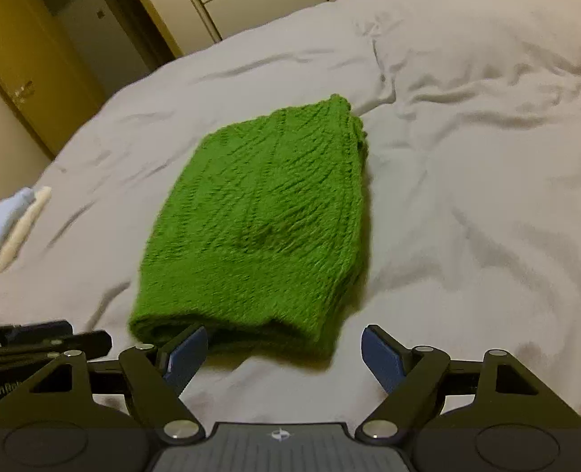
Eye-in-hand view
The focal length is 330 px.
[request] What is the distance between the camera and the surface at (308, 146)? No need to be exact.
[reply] Around 0.29 meters
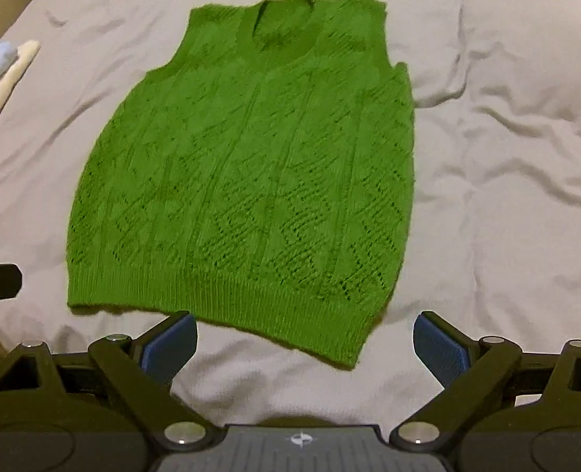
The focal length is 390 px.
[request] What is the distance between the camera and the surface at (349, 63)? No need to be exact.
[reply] Around 0.50 meters
